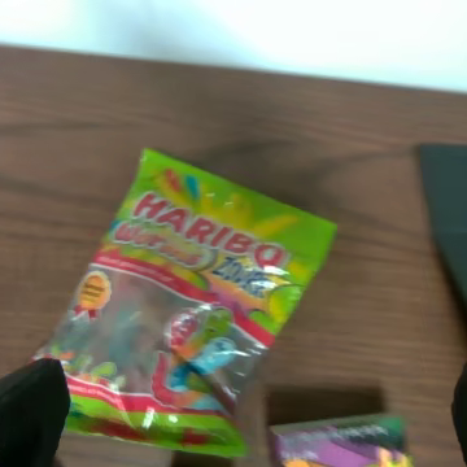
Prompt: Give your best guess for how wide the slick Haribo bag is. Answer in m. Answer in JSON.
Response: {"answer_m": 0.122}

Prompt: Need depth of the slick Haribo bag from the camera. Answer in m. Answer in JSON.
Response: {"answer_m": 0.269}

